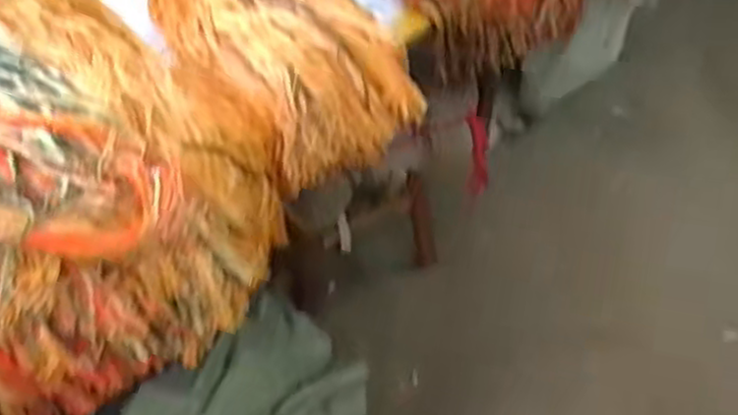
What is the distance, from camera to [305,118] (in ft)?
3.114

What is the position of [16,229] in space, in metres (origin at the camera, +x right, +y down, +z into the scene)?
(-0.333, 0.020, 0.723)

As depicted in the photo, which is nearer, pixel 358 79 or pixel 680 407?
pixel 358 79

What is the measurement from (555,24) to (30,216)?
84.2 cm

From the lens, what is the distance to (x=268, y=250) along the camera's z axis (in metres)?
0.975

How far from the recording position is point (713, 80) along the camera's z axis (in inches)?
89.15

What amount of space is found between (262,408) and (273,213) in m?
0.380

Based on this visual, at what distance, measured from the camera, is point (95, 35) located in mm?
895

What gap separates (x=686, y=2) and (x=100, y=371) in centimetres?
237.5

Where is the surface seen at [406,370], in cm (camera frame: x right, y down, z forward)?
(7.1, 31.1, 148.5)

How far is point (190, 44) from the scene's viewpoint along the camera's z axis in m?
1.058

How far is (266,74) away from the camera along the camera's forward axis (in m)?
0.972

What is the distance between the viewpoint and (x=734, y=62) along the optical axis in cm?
232.0

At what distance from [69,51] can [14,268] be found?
31.4 cm

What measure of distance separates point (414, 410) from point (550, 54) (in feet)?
3.042

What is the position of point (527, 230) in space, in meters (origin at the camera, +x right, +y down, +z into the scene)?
(0.334, 0.047, 1.629)

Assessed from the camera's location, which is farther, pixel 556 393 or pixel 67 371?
pixel 556 393

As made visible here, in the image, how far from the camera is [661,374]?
1472mm

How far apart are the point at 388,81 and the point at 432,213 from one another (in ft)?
2.032

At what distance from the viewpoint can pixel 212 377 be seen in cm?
121.2

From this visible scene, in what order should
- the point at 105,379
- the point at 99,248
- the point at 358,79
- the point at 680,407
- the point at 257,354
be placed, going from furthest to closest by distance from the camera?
the point at 680,407
the point at 257,354
the point at 358,79
the point at 105,379
the point at 99,248

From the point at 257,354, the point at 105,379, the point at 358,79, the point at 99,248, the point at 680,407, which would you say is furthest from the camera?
the point at 680,407

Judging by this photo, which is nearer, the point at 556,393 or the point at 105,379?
the point at 105,379
